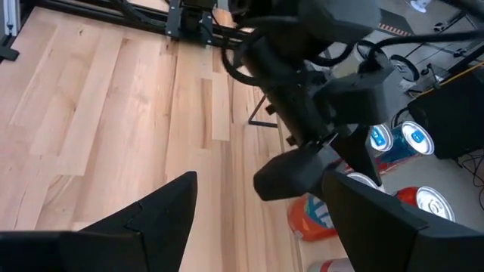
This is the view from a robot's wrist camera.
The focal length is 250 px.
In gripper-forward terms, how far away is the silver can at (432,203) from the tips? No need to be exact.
~15 cm

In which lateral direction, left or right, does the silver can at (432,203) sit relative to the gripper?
right

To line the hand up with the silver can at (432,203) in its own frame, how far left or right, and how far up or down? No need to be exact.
right 23 cm, down 12 cm

